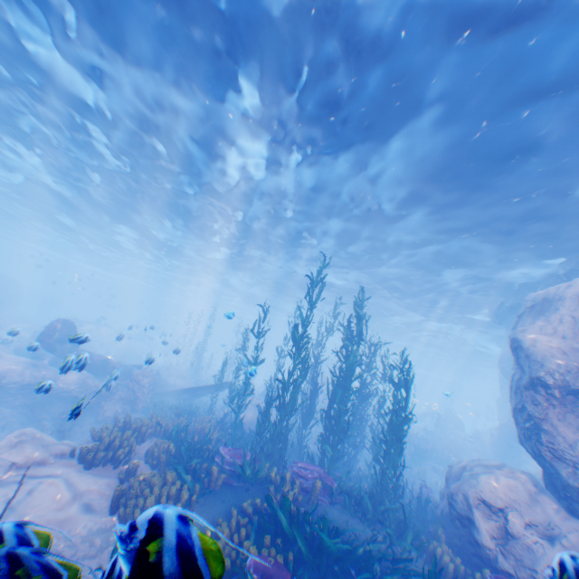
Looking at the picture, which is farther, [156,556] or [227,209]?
[227,209]

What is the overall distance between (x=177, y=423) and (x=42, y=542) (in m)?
9.49

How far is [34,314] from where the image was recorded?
4759 centimetres

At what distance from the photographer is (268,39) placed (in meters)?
8.14

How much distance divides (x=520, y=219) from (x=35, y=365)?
2531cm

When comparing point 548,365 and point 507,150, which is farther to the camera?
point 507,150

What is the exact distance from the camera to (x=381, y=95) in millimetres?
8773

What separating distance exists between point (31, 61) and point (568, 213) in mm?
21630

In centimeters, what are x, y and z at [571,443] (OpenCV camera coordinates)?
(736, 403, 756)

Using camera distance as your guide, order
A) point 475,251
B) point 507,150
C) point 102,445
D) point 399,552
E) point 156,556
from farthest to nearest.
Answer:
point 475,251 → point 507,150 → point 102,445 → point 399,552 → point 156,556

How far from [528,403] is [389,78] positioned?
1001 cm

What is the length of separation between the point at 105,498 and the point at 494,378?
61.1 m

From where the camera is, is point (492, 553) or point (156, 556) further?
point (492, 553)

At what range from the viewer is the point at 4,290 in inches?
1361

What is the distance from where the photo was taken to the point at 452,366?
169 feet

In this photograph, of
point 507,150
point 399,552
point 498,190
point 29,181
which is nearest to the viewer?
point 399,552

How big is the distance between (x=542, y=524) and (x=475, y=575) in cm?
216

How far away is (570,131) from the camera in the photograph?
27.1 feet

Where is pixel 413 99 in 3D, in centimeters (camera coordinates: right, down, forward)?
(371, -565, 863)

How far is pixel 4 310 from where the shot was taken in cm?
3164

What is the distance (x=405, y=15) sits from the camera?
22.4 ft

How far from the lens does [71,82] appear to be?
38.6ft

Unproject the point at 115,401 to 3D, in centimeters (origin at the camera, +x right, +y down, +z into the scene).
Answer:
(-951, 610, 1581)
